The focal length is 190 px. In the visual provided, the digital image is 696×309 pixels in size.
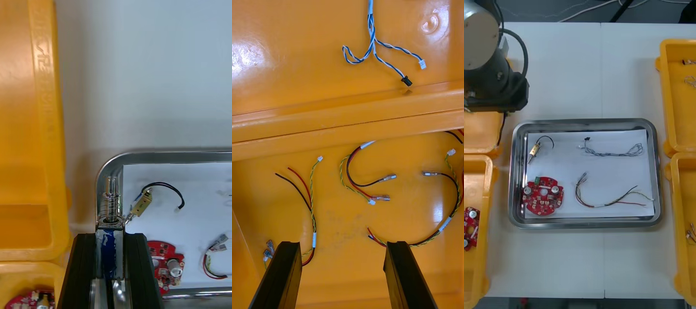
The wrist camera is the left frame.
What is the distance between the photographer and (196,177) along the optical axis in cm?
23.5

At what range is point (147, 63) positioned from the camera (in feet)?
0.643

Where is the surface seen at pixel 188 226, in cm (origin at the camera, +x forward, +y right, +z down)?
(25.7, 10.5, 10.5)

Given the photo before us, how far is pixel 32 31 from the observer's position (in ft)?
0.406

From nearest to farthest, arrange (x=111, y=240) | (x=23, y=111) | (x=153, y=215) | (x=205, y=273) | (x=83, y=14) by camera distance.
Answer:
(x=111, y=240) < (x=83, y=14) < (x=23, y=111) < (x=153, y=215) < (x=205, y=273)

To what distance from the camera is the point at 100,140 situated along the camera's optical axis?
218 mm

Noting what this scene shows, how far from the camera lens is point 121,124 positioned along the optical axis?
8.41 inches

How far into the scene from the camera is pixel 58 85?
0.137 meters

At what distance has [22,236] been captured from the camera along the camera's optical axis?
7.44 inches

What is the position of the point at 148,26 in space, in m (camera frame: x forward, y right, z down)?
(0.186, 0.036, -0.122)

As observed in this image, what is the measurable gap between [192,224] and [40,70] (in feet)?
0.840

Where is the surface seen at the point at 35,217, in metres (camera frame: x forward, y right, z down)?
(0.216, -0.087, 0.078)

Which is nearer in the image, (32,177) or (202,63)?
(202,63)

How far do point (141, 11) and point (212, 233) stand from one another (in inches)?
11.26

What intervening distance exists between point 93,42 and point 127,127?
94 mm

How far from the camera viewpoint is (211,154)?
195 millimetres

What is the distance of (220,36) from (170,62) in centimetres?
5.6

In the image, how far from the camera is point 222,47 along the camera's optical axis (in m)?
0.195

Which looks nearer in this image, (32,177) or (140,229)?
(32,177)

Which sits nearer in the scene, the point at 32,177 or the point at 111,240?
the point at 111,240

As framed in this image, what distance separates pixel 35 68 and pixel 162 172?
174mm

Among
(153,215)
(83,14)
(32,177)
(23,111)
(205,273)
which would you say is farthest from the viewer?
(205,273)

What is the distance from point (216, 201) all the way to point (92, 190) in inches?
6.40
